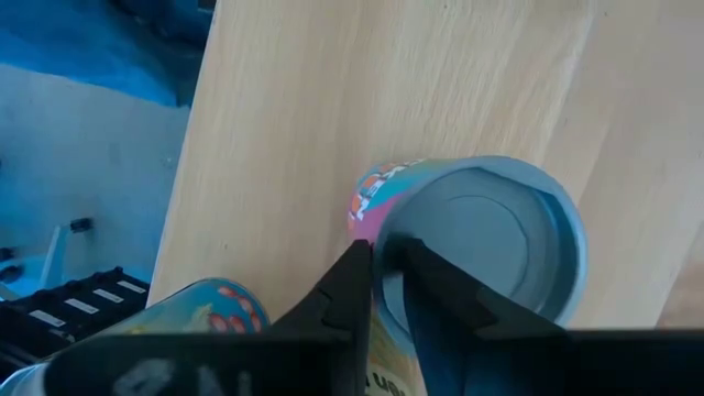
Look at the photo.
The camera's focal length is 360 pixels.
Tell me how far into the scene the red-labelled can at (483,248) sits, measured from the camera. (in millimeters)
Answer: 115mm.
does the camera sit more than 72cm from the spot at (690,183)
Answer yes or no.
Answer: No.
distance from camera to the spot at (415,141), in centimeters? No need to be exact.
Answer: 19cm.
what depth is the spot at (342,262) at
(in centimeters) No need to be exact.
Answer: 8cm.
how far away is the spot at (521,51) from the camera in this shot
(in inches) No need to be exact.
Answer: 7in.
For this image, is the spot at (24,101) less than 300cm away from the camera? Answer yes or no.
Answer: Yes.
